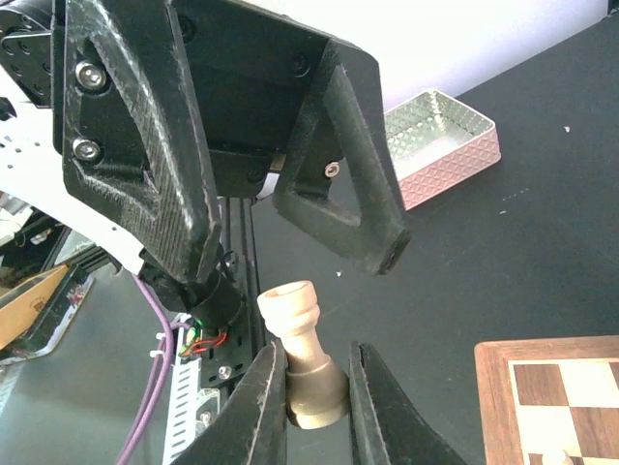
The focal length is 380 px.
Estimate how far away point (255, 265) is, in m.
0.560
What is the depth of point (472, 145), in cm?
45.8
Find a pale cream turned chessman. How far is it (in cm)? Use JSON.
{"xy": [316, 383], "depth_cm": 8.4}
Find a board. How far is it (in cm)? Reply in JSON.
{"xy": [548, 391], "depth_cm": 26.5}
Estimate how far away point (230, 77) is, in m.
0.126
